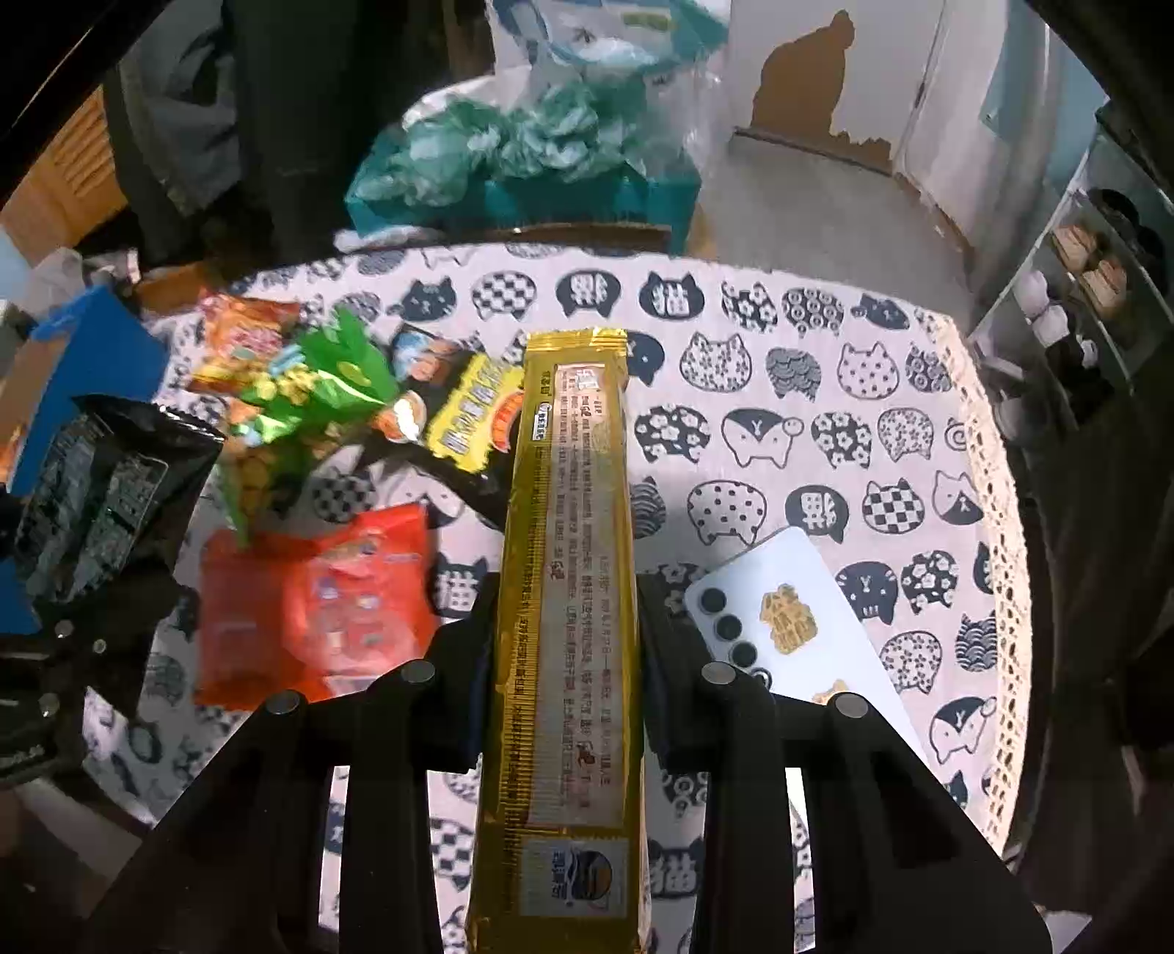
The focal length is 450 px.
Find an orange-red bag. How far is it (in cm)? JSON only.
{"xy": [315, 610], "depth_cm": 17.3}
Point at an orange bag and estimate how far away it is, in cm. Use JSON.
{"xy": [241, 338], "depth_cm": 20.3}
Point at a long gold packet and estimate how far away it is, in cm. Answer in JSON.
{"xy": [568, 588], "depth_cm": 9.3}
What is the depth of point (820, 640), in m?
0.179
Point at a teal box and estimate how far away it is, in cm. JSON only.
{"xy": [527, 184], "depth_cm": 33.7}
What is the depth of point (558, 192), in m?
0.348
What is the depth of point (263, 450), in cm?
18.9
